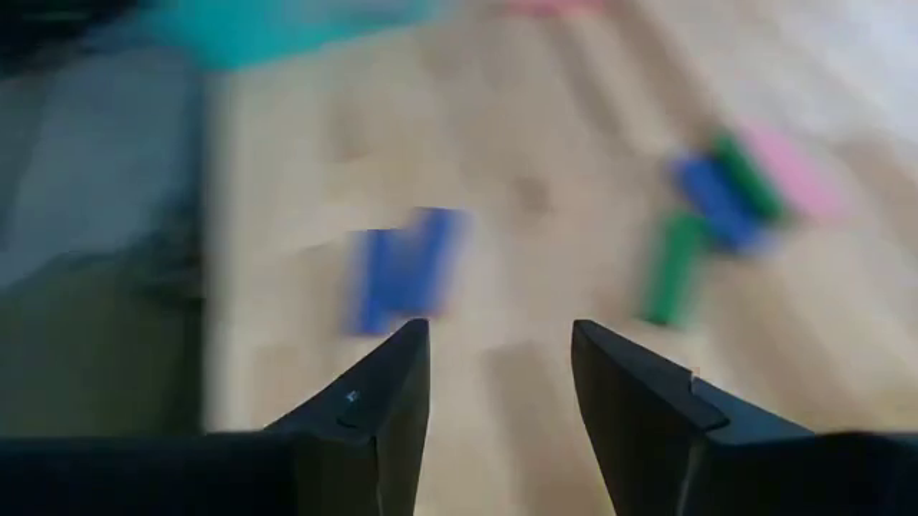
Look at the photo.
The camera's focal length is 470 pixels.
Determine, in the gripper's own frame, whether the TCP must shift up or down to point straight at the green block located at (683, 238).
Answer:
Move the gripper down.
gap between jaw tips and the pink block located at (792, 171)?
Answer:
Around 27.3 centimeters, I'd say.
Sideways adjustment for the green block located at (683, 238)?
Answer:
About 12.1 centimeters right, I think.
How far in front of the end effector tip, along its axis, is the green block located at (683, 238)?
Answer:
It's 17.7 centimeters.
